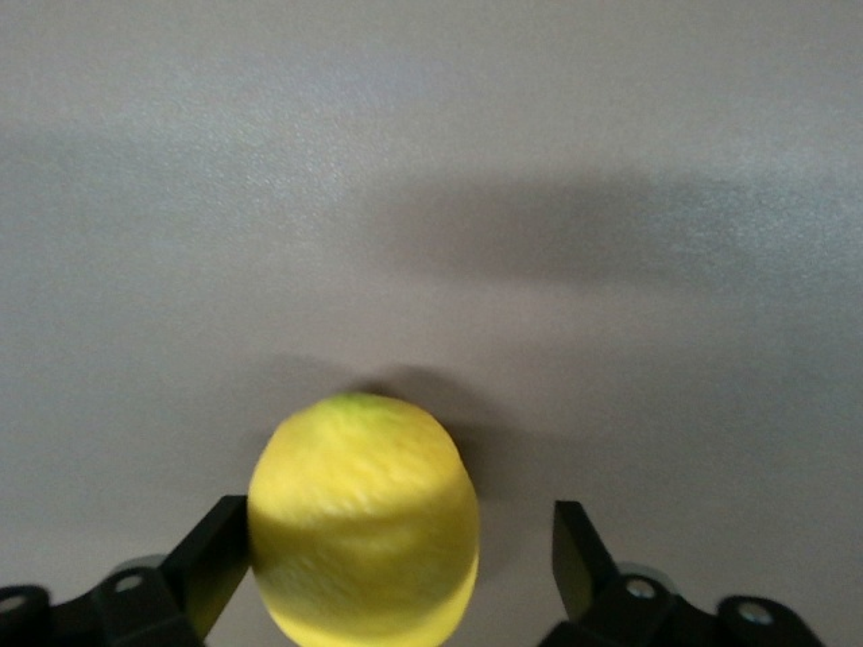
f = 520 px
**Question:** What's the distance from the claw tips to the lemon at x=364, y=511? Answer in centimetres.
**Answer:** 4.8 cm.

